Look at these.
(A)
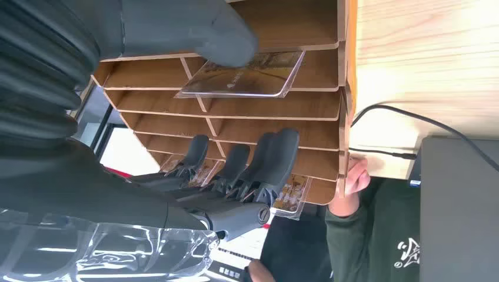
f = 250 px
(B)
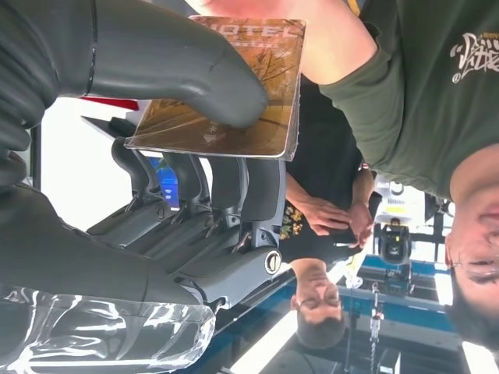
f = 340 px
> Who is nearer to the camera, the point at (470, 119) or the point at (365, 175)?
The point at (470, 119).
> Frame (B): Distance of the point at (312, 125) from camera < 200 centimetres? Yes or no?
Yes.
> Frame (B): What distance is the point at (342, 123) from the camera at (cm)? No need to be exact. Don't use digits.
One hundred thirteen centimetres.
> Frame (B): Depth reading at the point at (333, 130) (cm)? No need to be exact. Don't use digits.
One hundred fourteen centimetres.
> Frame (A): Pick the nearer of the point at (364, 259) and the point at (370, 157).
The point at (370, 157).
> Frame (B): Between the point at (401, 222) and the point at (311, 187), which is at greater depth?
The point at (401, 222).
